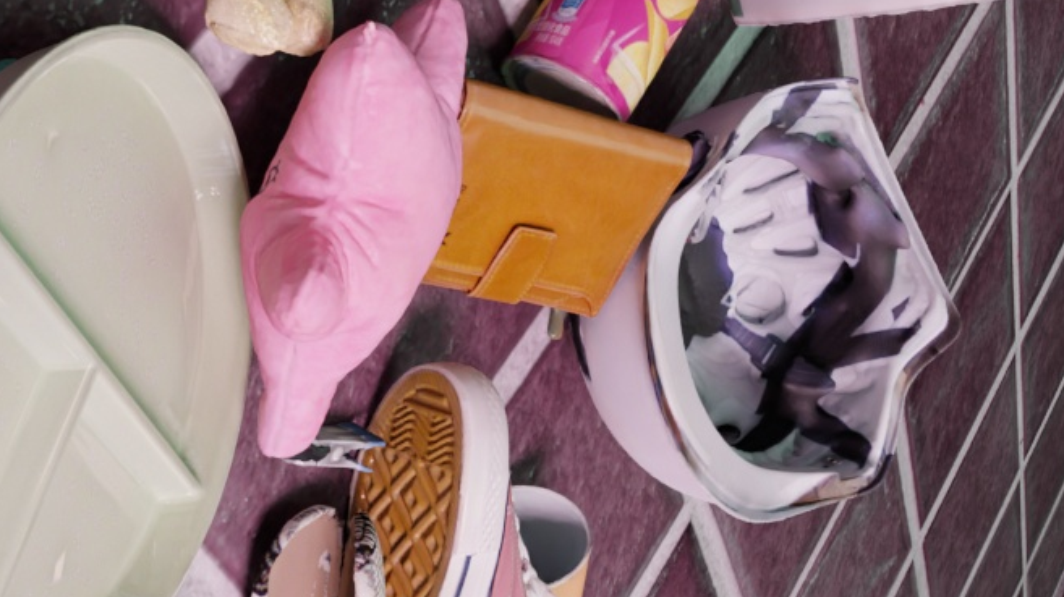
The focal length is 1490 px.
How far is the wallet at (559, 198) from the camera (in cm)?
71.4
